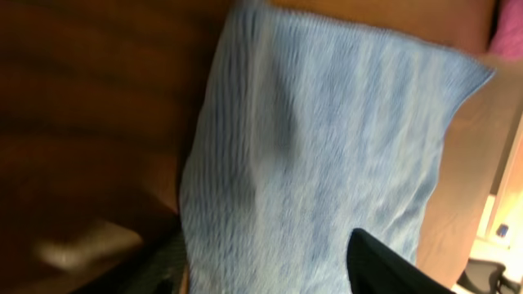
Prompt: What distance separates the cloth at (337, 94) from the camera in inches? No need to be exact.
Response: approx. 5 inches

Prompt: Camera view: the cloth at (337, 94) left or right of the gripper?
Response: right

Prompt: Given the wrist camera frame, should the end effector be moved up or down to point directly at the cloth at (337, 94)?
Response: up

